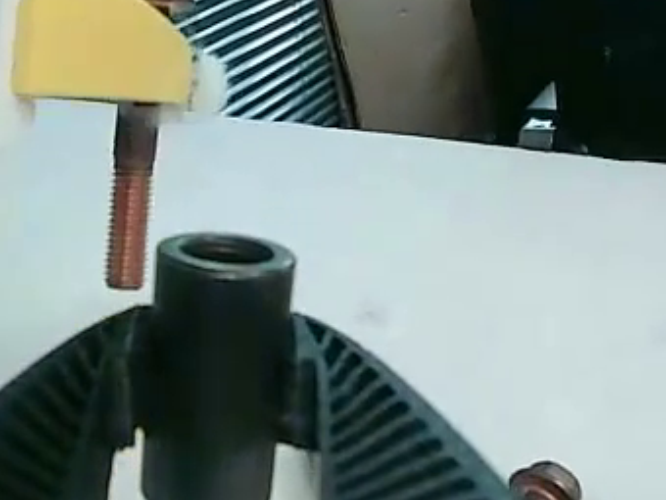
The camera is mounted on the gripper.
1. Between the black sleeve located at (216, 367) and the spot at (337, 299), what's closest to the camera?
Of the black sleeve located at (216, 367) and the spot at (337, 299), the shallower in depth is the black sleeve located at (216, 367).
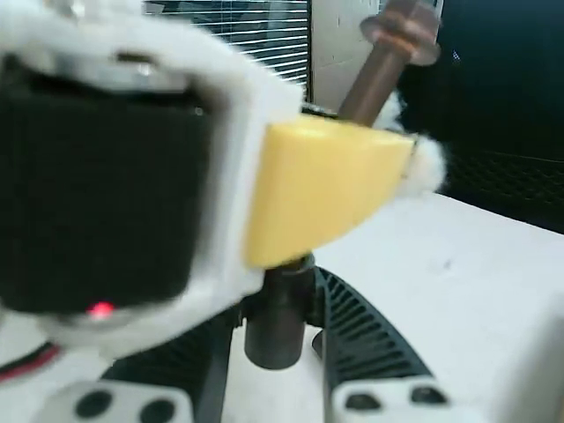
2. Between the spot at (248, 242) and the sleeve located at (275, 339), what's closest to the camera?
Of the spot at (248, 242) and the sleeve located at (275, 339), the shallower in depth is the spot at (248, 242).
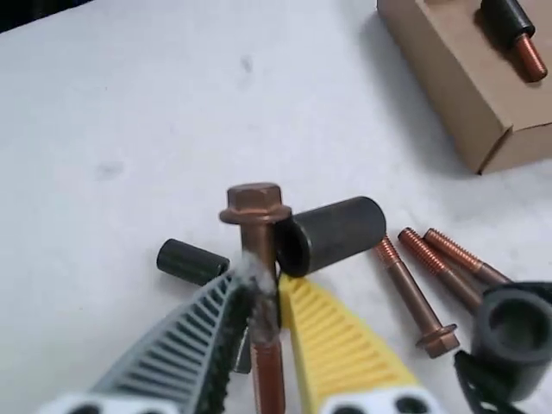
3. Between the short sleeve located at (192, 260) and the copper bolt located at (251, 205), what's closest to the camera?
Of the short sleeve located at (192, 260) and the copper bolt located at (251, 205), the shallower in depth is the copper bolt.
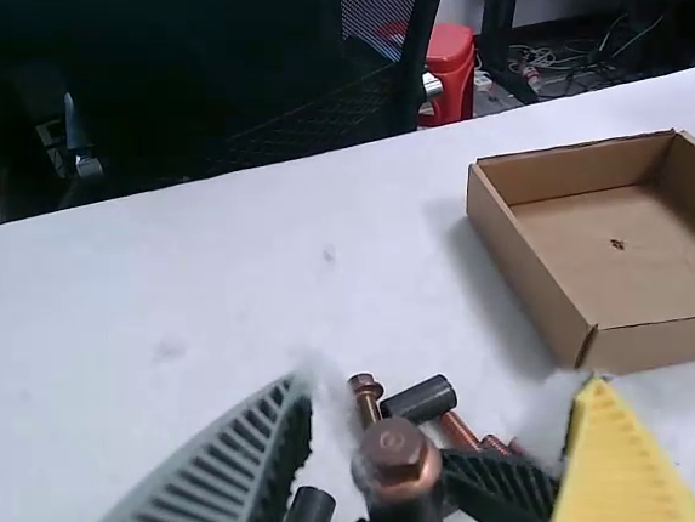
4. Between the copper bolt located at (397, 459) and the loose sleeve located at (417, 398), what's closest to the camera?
Of the copper bolt located at (397, 459) and the loose sleeve located at (417, 398), the shallower in depth is the copper bolt.
